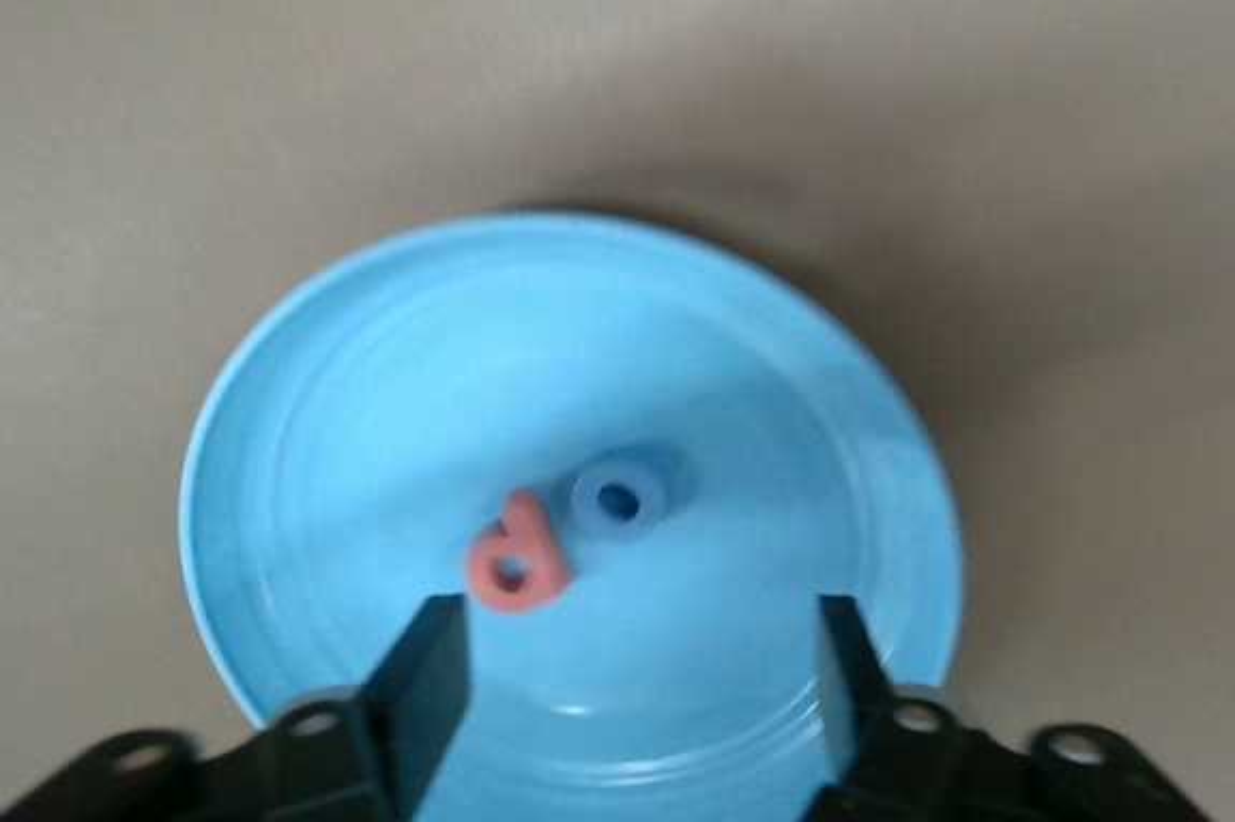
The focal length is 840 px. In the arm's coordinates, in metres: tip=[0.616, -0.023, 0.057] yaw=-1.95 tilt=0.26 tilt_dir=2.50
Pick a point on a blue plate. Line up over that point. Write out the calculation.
Blue plate: at (465, 361)
Going straight down, the gripper lands at: (667, 488)
Gap right in the image ≈ -0.051 m
Gap up in the image ≈ 0.033 m
Image right, in the arm's axes = (cos(yaw), sin(yaw)) = (cos(-1.95), sin(-1.95)) = (-0.370, -0.929)
Image up, in the arm's axes = (-sin(yaw), cos(yaw)) = (0.929, -0.370)
Move = gap right × image right + gap up × image up = -0.051 × (-0.370, -0.929) + 0.033 × (0.929, -0.370) = (0.050, 0.035) m
Goal = tip + move = (0.616, -0.023) + (0.050, 0.035) = (0.666, 0.012) m
Length of the move = √(0.050² + 0.035²) = 0.061 m
Lined up before moving (within 0.02 m)? 0.061 ≥ 0.02, so no
